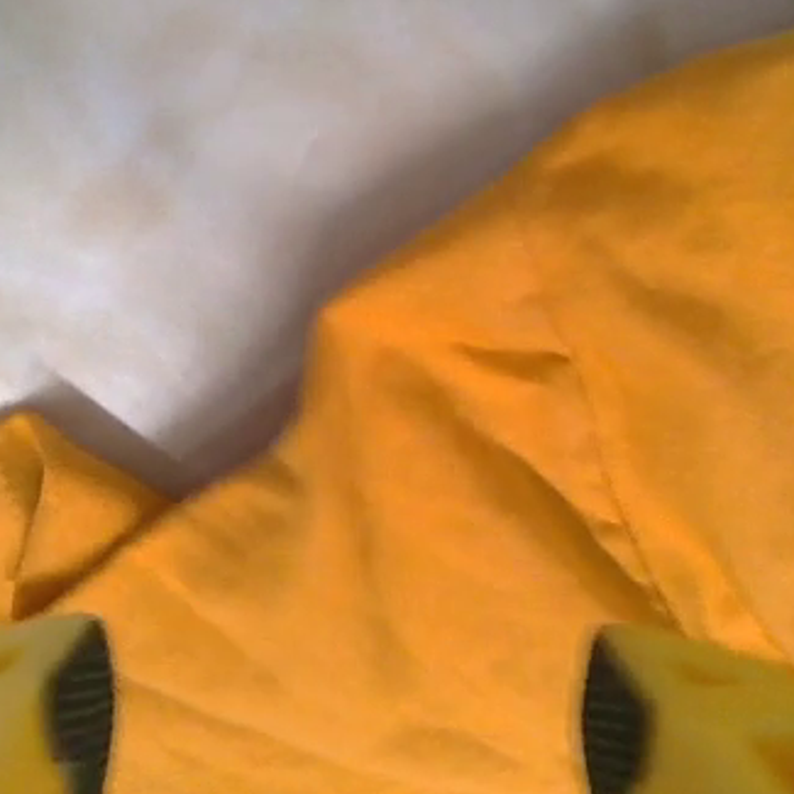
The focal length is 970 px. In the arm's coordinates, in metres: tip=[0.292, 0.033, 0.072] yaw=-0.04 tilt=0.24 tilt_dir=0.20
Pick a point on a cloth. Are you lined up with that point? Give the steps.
Cloth: pixel (765, 375)
Where the gripper would land: (256, 383)
Offset right in the picture ≈ 0.077 m
Offset up in the picture ≈ 0.001 m
Picture right, in the arm's axes = (cos(yaw), sin(yaw)) = (cos(-0.04), sin(-0.04)) = (0.999, -0.040)
Picture up, in the arm's axes = (-sin(yaw), cos(yaw)) = (0.040, 0.999)
Move = offset right · picture right + offset up · picture up = 0.077 · (0.999, -0.040) + 0.001 · (0.040, 0.999) = (0.077, -0.002) m
New position = tip + move = (0.292, 0.033) + (0.077, -0.002) = (0.369, 0.031) m
Distance to move = √(0.077² + (-0.002)²) = 0.077 m
Lined up (within 0.02 m)? 0.077 ≥ 0.02, so no
